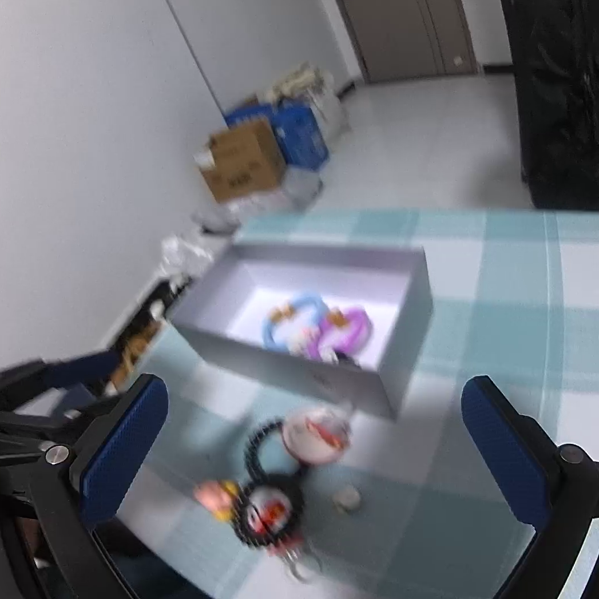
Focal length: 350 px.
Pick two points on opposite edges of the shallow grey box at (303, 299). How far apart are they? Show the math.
True size ~ 11.2 cm
Opposite edges: (280, 386), (319, 245)
Size in pixels = sqrt((319 - 280)**2 + (386 - 245)**2) = 146 px
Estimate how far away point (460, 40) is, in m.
1.84
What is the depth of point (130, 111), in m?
0.98
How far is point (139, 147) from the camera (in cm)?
103.9
